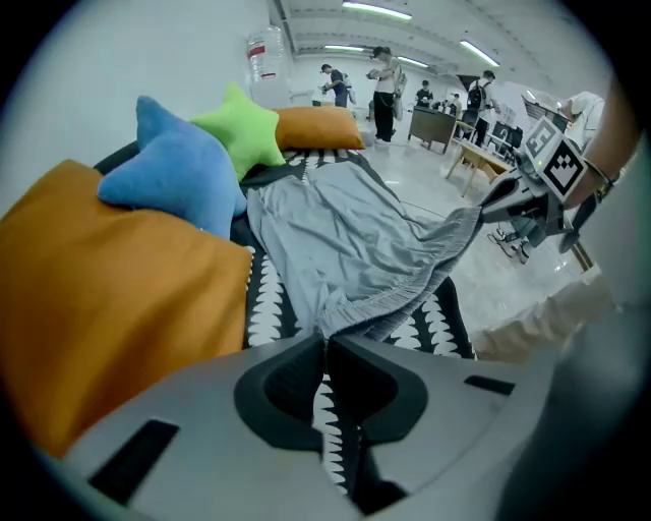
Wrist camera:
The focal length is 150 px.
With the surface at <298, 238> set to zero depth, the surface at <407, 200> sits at 86.5 centimetres.
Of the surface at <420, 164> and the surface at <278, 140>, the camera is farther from the surface at <420, 164>.
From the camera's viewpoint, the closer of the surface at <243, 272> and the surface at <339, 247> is the surface at <243, 272>.
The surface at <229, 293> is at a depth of 18.5 centimetres.
